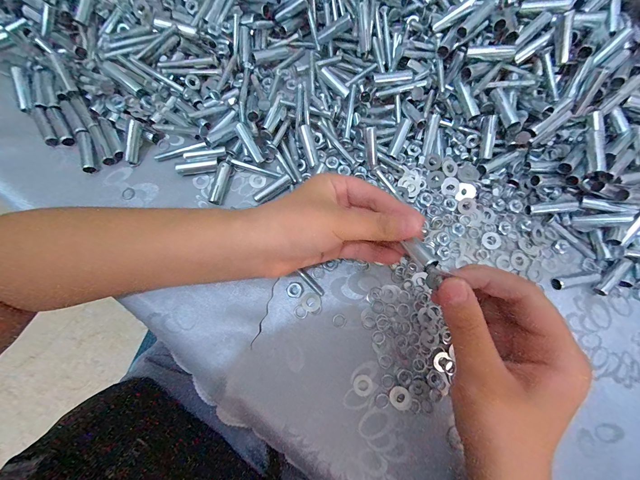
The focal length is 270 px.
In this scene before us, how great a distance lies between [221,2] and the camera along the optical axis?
0.28 meters

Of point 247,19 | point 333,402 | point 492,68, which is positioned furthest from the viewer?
point 247,19

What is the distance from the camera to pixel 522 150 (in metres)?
0.27

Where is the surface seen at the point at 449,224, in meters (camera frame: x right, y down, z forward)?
(0.125, -0.015, 0.261)

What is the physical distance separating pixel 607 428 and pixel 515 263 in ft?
0.49

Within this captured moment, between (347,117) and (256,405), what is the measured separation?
267 mm

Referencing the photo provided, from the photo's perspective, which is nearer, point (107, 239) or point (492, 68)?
point (107, 239)

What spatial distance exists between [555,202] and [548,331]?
0.606ft

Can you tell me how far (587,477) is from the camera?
219mm

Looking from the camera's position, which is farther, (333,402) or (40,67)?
(40,67)

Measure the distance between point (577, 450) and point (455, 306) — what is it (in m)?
0.21

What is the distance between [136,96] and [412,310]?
329 millimetres

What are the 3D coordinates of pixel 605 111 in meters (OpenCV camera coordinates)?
(0.262, -0.118, 0.248)

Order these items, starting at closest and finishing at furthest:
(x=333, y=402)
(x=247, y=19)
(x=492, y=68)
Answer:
(x=333, y=402) → (x=492, y=68) → (x=247, y=19)

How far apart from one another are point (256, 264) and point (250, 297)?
0.219 ft

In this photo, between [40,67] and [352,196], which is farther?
[40,67]

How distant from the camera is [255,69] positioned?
285 millimetres

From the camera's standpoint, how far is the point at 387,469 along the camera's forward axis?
21.2cm

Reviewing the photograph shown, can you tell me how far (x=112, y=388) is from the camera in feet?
1.15

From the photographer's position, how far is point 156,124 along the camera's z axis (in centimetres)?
26.6

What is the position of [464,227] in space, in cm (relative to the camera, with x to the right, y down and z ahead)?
(13.8, -1.2, 25.7)

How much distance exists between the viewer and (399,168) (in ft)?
0.87

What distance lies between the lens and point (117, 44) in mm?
264
